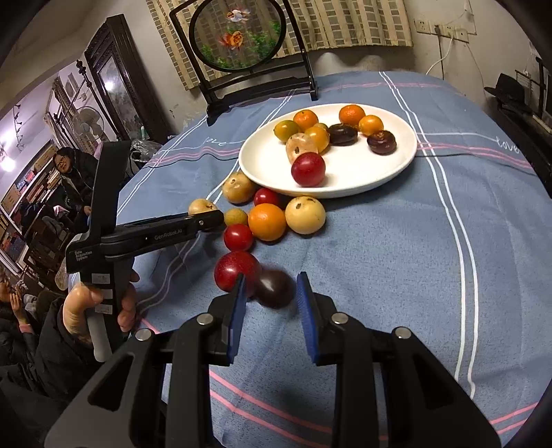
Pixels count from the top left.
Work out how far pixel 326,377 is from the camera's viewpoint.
Close to 12 cm.
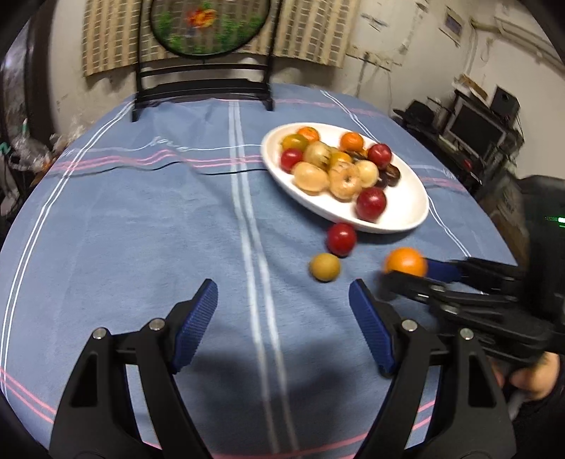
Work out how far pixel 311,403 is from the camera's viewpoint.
Close to 12 cm.
